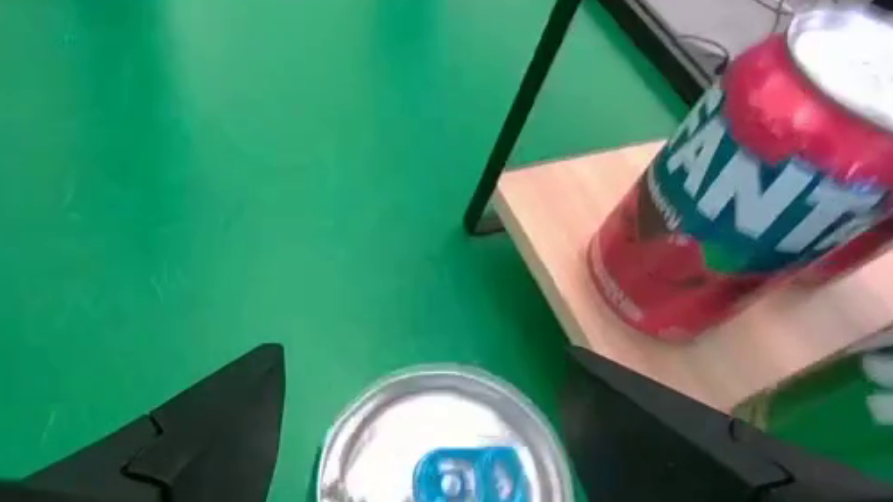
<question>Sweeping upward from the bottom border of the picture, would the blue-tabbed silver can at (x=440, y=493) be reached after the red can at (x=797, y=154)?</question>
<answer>No</answer>
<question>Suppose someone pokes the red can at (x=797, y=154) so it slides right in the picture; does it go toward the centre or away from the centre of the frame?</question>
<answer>Away from the centre</answer>
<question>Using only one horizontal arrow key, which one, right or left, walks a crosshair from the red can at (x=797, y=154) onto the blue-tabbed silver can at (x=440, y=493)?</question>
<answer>Left</answer>
